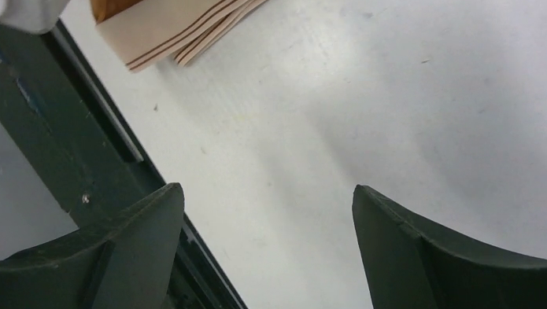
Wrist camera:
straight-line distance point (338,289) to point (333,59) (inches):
6.8
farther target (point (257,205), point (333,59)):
point (257,205)
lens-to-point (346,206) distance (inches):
9.1
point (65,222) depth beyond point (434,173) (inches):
7.5
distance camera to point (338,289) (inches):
10.4
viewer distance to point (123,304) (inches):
3.5
